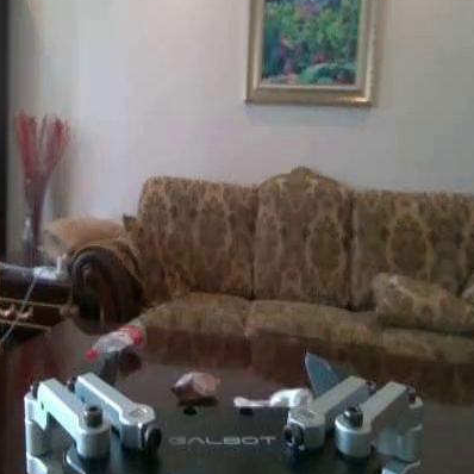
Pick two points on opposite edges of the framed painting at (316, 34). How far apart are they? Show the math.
Real span: about 76.4 cm
Edges: (250, 32), (374, 36)
Apparent span = sqrt((374 - 250)^2 + (36 - 32)^2) = 124 px
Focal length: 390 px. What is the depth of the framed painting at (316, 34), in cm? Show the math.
Depth = focal length * real span / apparent span = 390 * 76.4 / 124 = 240.3 cm
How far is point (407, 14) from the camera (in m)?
2.355
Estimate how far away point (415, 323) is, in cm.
169.3
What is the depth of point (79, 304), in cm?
188.2
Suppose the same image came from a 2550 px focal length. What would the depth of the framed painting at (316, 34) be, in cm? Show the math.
Depth = focal length * real span / apparent span = 2550 * 76.4 / 124 = 1571.1 cm
